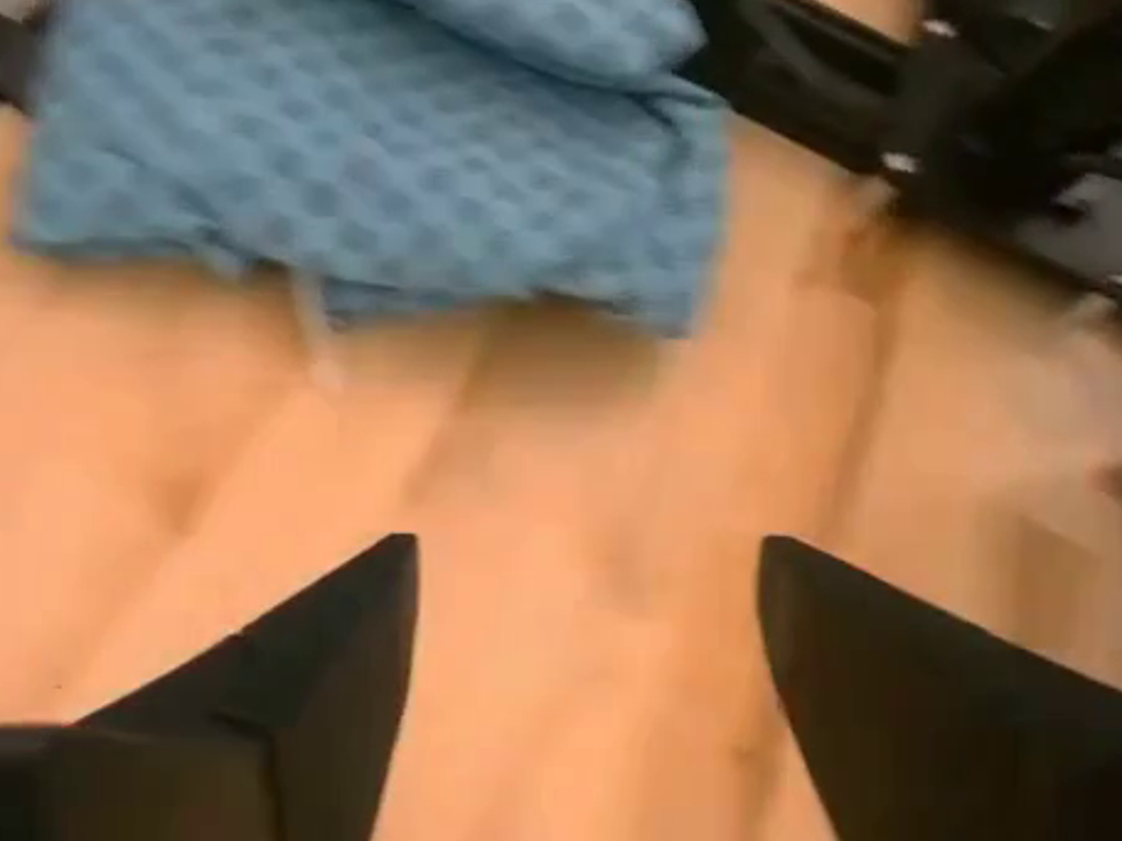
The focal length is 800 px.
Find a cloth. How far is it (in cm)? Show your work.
Position in the image: (439, 141)
Edge pixels: (35, 138), (724, 159)
Size in pixels = √((724 − 35)² + (159 − 138)²) = 689 px
Physical size ≈ 21.4 cm
Depth = focal length × physical size / size in pixels = 800 × 21.4 / 689 = 24.8 cm
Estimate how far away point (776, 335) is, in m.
0.300
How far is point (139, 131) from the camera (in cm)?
23.1
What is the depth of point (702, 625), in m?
0.245
